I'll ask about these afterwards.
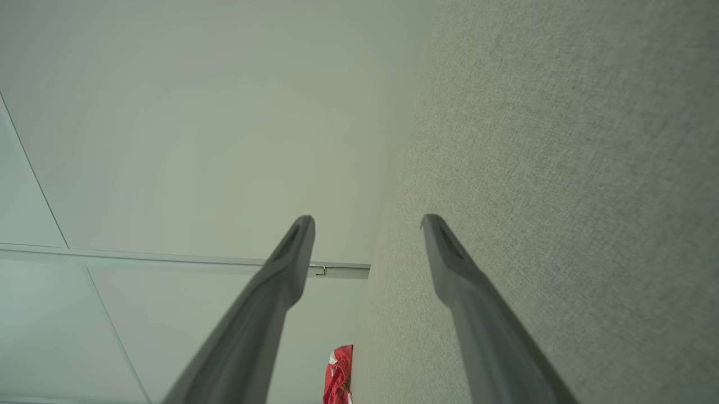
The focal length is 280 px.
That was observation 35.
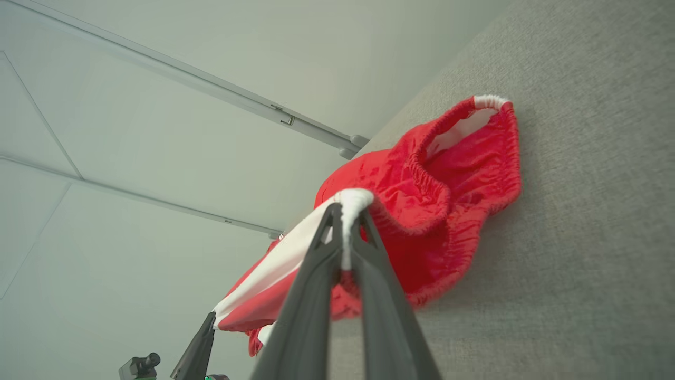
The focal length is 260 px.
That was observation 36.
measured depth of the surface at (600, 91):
13.5 centimetres
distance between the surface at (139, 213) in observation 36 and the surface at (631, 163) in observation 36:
157.0 centimetres
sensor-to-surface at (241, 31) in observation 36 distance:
53.3 centimetres
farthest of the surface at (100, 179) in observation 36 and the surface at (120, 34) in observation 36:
The surface at (100, 179) in observation 36
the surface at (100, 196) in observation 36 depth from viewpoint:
117.7 centimetres
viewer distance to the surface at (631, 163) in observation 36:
11.5 centimetres
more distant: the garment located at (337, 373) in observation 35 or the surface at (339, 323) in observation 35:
The surface at (339, 323) in observation 35
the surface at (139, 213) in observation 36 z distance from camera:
123.9 centimetres
